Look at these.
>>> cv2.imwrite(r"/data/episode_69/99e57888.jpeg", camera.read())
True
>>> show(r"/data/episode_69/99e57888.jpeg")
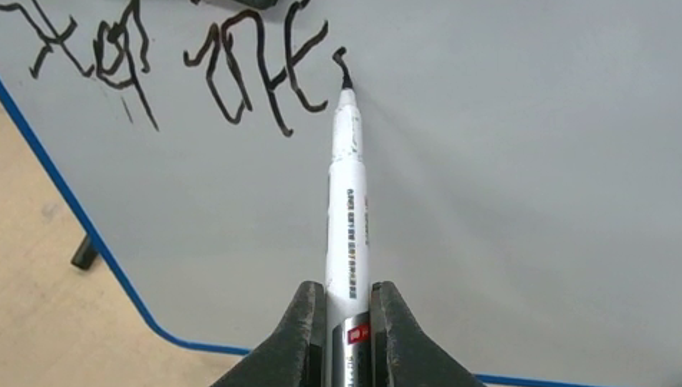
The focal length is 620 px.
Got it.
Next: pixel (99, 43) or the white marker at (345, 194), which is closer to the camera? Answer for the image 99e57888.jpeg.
the white marker at (345, 194)
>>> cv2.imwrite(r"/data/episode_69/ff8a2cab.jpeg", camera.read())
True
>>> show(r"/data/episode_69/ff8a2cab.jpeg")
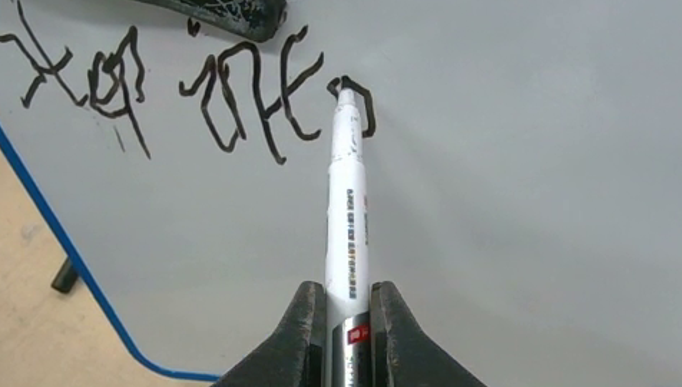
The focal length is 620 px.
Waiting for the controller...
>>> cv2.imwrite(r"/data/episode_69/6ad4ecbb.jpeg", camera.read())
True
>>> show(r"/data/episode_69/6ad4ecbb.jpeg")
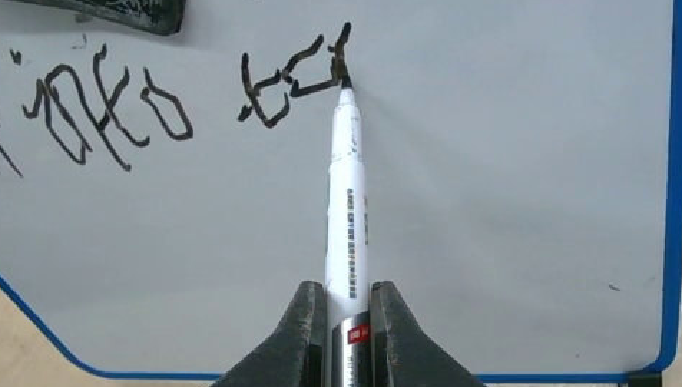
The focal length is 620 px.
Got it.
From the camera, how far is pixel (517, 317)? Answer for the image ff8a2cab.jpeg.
228 mm
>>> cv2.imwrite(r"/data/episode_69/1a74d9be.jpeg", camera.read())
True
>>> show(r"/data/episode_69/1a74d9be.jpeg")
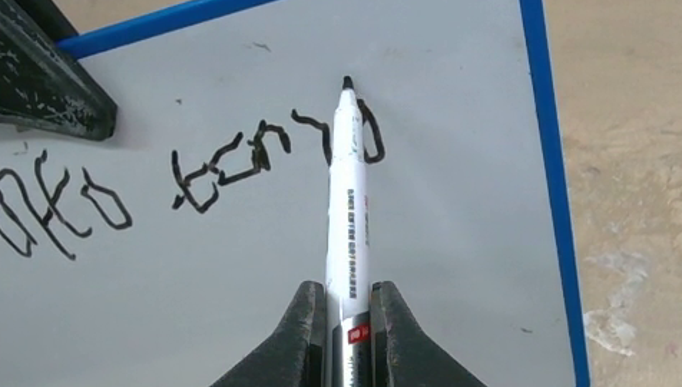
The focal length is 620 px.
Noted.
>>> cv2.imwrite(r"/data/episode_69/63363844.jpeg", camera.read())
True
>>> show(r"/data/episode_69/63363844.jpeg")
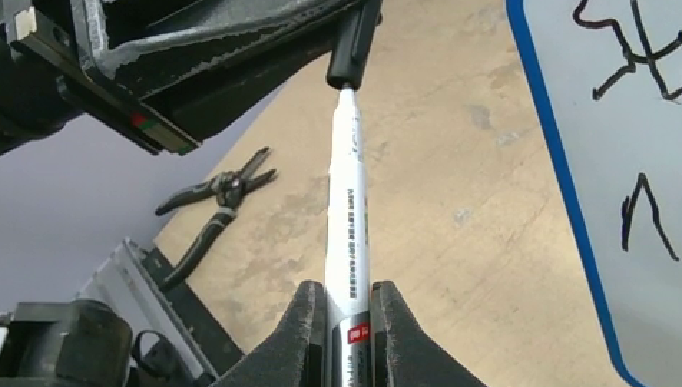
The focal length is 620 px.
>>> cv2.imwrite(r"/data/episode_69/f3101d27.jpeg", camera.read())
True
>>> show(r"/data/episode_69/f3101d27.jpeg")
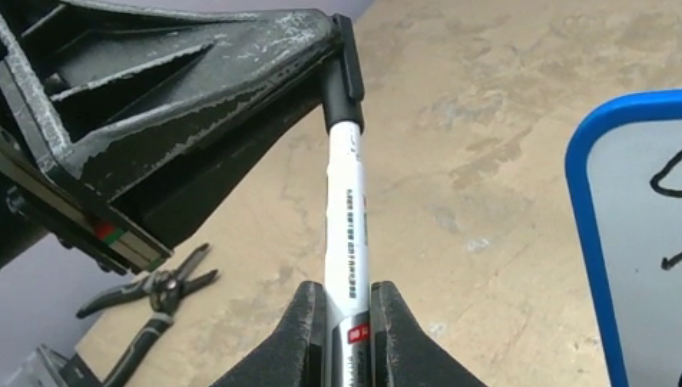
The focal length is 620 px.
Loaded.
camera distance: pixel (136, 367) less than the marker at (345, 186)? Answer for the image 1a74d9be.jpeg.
no
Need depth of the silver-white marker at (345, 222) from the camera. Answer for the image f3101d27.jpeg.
149 mm
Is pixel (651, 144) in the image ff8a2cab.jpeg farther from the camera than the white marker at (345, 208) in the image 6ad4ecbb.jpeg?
yes
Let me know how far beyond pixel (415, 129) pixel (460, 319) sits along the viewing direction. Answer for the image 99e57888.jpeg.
54 mm
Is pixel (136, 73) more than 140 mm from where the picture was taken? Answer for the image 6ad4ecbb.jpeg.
yes
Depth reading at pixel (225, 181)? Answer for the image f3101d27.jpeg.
196 mm
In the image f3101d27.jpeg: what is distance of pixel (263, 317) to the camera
490 mm
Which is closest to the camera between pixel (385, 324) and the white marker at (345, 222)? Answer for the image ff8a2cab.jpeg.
pixel (385, 324)
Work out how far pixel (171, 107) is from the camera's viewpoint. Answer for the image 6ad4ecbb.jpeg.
205 mm
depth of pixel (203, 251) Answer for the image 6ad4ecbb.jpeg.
246 mm
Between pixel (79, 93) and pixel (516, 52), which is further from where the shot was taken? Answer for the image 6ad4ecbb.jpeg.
pixel (79, 93)
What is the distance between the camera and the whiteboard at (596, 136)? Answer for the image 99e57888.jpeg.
178 mm
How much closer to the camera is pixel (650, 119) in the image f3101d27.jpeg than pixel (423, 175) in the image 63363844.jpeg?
337 mm
